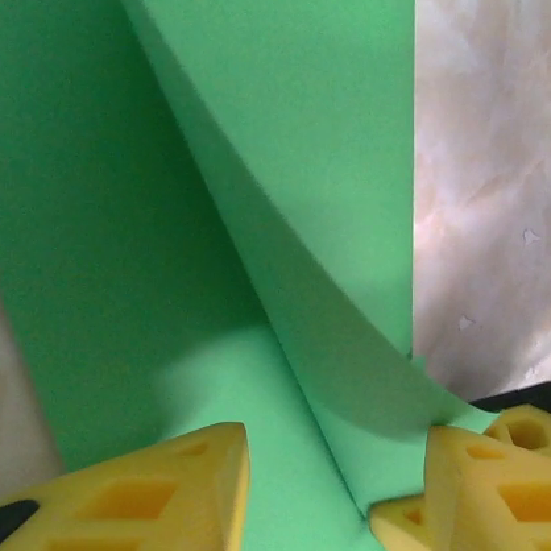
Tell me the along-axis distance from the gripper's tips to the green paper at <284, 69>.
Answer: 3.8 centimeters
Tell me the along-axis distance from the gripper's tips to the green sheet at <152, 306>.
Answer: 1.0 centimeters
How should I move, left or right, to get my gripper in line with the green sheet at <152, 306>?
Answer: Left
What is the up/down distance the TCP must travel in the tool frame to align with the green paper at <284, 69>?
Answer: Up 6.1 centimeters
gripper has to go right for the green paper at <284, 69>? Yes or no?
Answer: No
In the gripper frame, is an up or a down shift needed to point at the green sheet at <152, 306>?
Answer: Up
